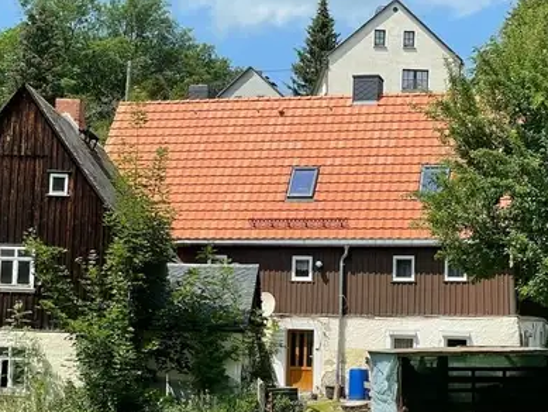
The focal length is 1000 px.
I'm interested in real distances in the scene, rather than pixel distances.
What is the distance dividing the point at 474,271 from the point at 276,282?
9.45 meters

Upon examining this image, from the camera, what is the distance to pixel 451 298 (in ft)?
92.9

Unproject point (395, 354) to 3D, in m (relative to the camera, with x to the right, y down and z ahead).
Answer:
(2.66, 3.26, 22.02)

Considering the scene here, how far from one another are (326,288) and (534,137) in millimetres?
10575

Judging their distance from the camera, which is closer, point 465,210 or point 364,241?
point 465,210

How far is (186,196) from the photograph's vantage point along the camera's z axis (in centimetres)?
3154

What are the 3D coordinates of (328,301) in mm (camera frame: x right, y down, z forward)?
(1593, 2762, 29083)

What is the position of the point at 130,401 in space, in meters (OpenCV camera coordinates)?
(-3.07, 4.16, 21.22)

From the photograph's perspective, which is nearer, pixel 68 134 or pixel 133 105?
pixel 68 134

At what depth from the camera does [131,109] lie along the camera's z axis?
3366cm

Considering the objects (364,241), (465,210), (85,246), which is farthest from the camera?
(364,241)

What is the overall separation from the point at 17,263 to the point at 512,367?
1225 centimetres

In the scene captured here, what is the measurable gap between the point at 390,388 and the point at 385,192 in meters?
9.22

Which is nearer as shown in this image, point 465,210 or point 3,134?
point 465,210

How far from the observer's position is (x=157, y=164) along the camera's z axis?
23.0 metres

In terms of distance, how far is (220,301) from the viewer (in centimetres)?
2313

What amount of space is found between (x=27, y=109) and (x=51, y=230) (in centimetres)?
321

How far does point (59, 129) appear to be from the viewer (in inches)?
1004

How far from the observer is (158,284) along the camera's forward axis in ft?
75.1

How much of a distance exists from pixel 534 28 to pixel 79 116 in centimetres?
1514

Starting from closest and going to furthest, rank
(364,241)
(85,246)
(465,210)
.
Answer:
(465,210), (85,246), (364,241)

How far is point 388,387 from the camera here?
22179 millimetres

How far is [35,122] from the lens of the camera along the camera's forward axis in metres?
25.3
